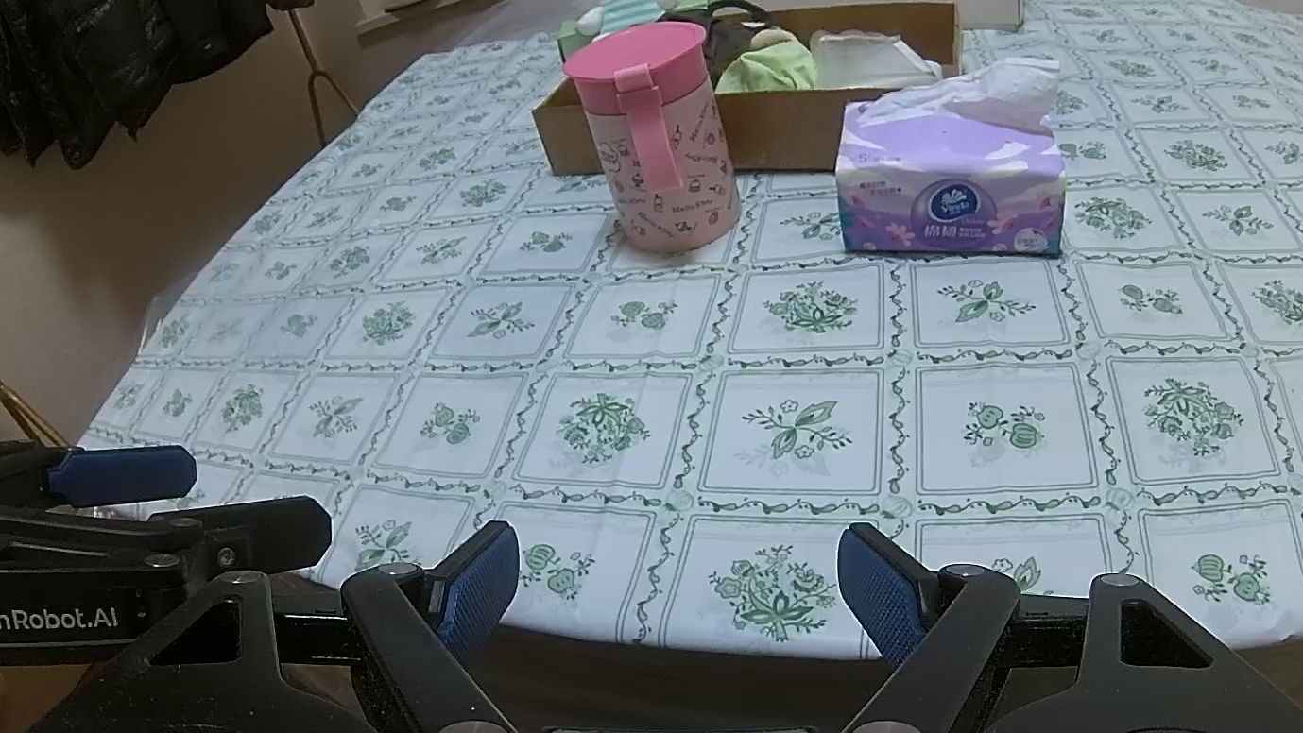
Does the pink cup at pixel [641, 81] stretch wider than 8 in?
No
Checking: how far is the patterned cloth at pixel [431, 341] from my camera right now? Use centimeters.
It's roughly 45.8 cm from the lens.
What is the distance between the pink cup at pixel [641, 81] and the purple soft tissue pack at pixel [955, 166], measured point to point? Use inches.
Just about 7.3 in.
